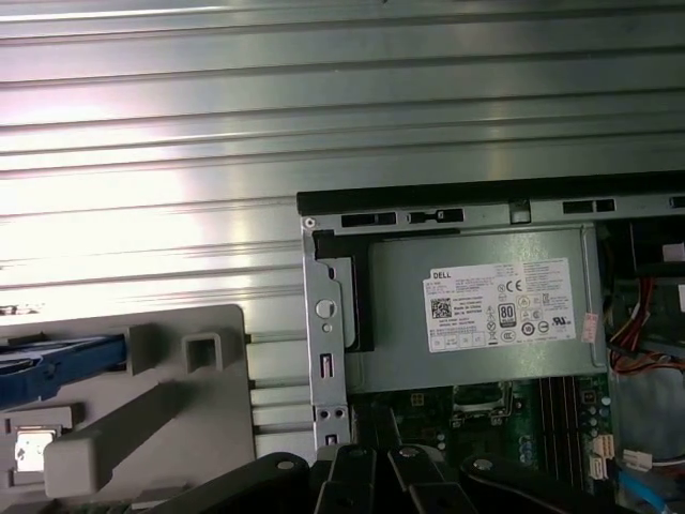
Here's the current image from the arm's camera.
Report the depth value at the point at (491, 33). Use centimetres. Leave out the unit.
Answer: 39.0
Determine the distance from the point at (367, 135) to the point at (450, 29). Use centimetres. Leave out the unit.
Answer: 12.7
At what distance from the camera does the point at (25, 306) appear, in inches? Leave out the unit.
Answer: 14.5
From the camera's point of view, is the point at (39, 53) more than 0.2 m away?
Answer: Yep
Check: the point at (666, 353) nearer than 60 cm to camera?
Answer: Yep
